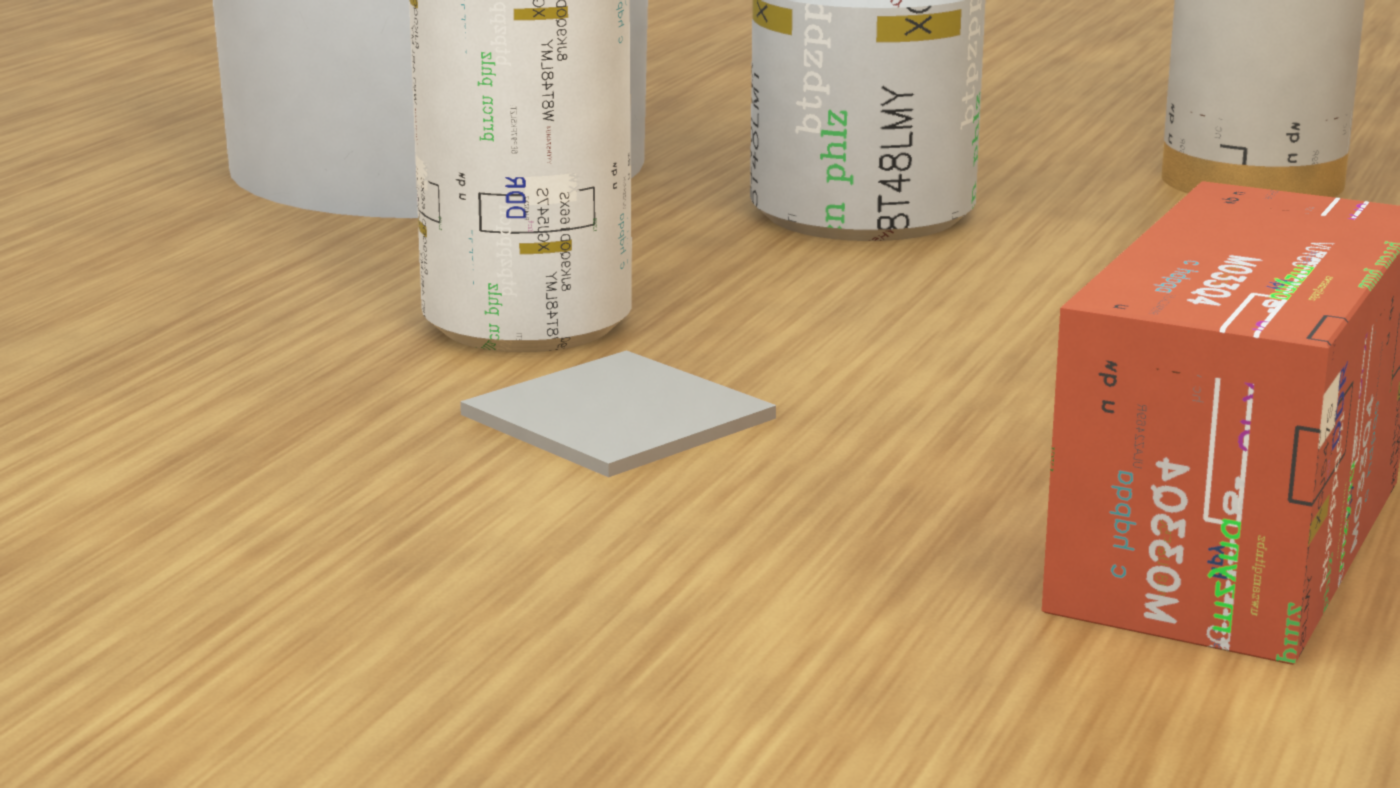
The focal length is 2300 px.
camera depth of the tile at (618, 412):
650mm
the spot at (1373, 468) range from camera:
572mm
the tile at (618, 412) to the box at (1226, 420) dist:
201mm
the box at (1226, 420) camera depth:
504mm
